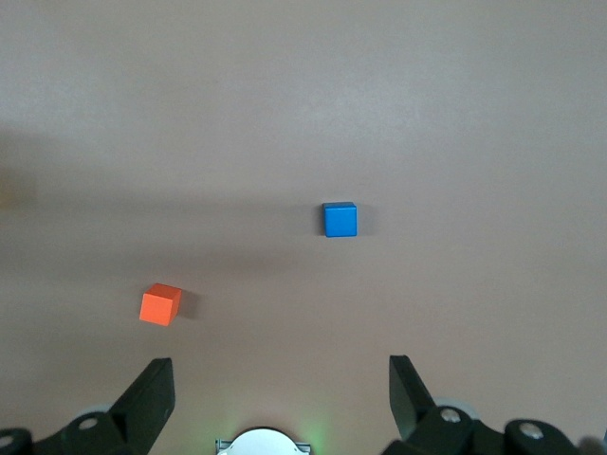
A guess about which side of the orange cube at 160,305 the blue cube at 340,218 is on turned out correct. Which side was guessed, right or left?
=> Right.
Should I tell a person facing the camera to turn to their left from the blue cube at 340,218 to find the orange cube at 160,305?
=> No.
